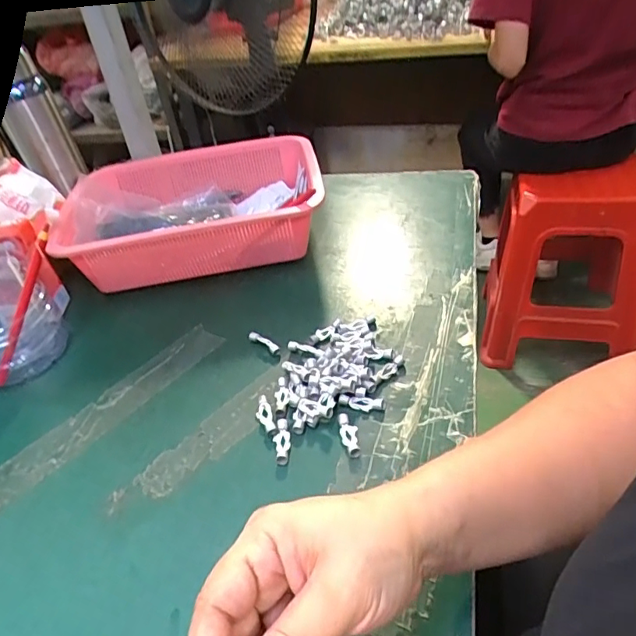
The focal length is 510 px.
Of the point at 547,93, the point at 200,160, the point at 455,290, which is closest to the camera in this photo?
the point at 455,290

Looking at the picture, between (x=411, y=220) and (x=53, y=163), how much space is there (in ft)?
1.47

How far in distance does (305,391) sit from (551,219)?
39.09 inches

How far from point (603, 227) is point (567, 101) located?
11.39 inches

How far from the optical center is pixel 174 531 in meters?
0.35

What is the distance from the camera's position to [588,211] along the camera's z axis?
45.29 inches

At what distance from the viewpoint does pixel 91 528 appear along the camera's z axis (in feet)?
1.19

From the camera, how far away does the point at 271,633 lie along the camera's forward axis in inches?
8.13

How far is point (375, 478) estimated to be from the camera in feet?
1.20

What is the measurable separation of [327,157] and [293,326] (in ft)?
5.73

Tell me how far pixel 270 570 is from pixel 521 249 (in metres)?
1.21

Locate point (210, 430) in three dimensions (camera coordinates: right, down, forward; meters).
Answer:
(-0.087, 0.092, 0.419)

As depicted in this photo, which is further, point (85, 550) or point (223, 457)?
point (223, 457)

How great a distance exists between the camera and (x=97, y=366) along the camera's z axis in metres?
0.50

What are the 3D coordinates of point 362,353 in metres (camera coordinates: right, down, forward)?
(0.040, 0.031, 0.454)

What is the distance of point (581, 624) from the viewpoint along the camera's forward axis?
189 mm

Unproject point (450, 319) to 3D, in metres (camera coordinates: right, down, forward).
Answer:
(0.125, 0.001, 0.487)

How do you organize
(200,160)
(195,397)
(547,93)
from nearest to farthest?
1. (195,397)
2. (200,160)
3. (547,93)

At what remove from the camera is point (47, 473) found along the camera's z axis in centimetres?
40.7

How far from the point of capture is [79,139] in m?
1.87

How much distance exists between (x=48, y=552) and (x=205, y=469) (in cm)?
11.6

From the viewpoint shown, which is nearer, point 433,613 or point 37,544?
point 433,613

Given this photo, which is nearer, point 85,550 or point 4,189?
point 85,550
